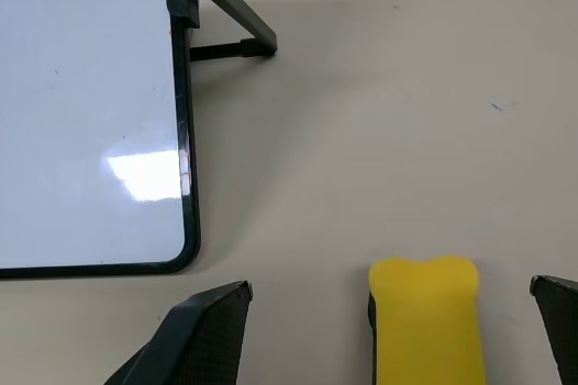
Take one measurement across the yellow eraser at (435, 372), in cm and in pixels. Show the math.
Physical size: about 3.2 cm
Endpoints: (375, 372), (486, 372)
Size in pixels = 486 - 375 = 111 px
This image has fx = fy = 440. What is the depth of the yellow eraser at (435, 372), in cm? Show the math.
Distance from the camera = focal length * physical size / size in pixels = 440 * 3.2 / 111 = 12.7 cm
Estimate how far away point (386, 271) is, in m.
0.146
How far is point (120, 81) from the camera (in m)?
0.169
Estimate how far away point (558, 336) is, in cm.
9.4
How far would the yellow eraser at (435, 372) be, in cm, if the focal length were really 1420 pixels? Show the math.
Distance from the camera = focal length * physical size / size in pixels = 1420 * 3.2 / 111 = 40.9 cm
